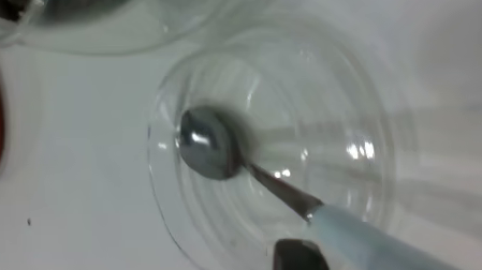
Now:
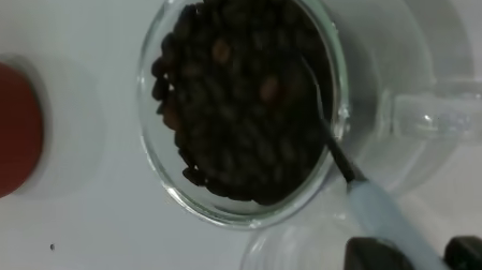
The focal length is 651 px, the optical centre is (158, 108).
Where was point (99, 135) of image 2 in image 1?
[40, 85]
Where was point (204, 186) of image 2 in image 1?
[12, 21]
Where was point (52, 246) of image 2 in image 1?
[28, 222]
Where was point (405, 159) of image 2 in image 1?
out of view
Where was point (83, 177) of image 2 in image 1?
[37, 137]
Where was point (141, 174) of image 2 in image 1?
[75, 108]
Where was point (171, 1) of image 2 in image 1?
out of view
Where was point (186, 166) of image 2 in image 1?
out of view
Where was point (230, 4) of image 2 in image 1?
out of view
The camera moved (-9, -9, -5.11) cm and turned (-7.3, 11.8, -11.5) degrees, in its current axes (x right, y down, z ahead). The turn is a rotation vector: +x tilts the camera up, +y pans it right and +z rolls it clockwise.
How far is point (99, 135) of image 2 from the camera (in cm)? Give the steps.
Same point in image 1: (40, 85)
Lens distortion: small
With the camera's turn undone = (40, 85) rotated by (7.3, -11.8, 11.5) degrees = (-92, -42)
Shift in x = -92 - 99 = -191 px
Pixels from centre = -92 - 158 = -250 px
Depth = (focal length · move right - pixels from centre · move ahead) / shift = (651 · (-9) - (-250) · (-5.11)) / (-191) = (-5859 - 1277.5) / (-191) = -7136.5 / (-191) = 37.4 cm
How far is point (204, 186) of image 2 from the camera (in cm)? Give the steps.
Same point in image 1: (12, 21)
Lens distortion: small
With the camera's turn undone = (12, 21) rotated by (7.3, -11.8, 11.5) degrees = (-112, -119)
Shift in x = -112 - 204 = -316 px
Pixels from centre = -112 - 158 = -270 px
Depth = (focal length · move right - pixels from centre · move ahead) / shift = (651 · (-9) - (-270) · (-5.11)) / (-316) = (-5859 - 1379.7) / (-316) = -7238.7 / (-316) = 22.9 cm
